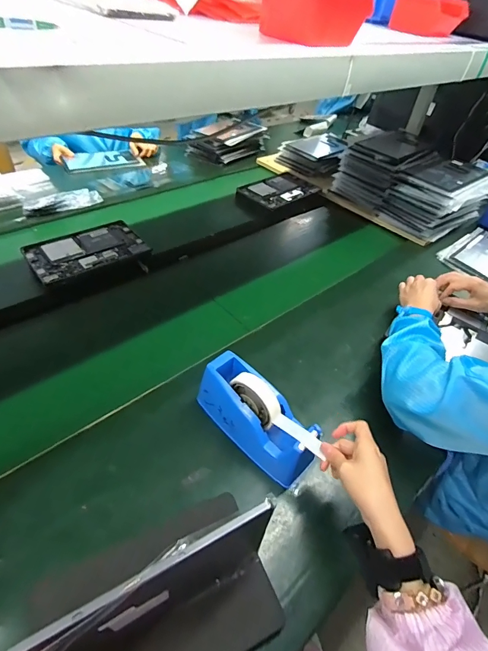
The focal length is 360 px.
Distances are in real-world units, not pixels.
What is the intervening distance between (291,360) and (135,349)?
305 millimetres

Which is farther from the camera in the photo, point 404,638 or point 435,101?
point 435,101

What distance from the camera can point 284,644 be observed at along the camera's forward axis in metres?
0.407

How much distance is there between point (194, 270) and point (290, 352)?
0.389 meters

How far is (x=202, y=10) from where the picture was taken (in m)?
0.643

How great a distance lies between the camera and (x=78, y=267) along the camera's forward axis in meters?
0.802

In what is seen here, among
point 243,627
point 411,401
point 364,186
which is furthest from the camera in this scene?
point 364,186

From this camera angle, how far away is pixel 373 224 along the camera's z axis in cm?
119.5

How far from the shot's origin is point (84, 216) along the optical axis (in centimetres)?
100.7

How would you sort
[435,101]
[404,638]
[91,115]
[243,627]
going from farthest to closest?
[435,101] > [243,627] > [404,638] > [91,115]

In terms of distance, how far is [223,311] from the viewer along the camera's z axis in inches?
30.07

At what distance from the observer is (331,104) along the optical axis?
210.9 cm

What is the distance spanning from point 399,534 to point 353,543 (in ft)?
0.252

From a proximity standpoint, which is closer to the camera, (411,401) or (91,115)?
(91,115)

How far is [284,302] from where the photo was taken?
808 millimetres

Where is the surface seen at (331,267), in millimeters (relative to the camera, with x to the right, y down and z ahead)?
(236, -156, 966)

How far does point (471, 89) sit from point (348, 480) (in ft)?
5.003

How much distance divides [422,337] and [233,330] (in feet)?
1.152

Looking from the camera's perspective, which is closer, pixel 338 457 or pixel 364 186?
pixel 338 457

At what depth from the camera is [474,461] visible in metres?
0.681

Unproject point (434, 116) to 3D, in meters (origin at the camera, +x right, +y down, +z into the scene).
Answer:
(0.766, -0.840, 1.440)

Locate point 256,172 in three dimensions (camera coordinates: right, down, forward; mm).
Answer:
(49, -585, 1375)

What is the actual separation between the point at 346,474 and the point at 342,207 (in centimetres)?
104.6
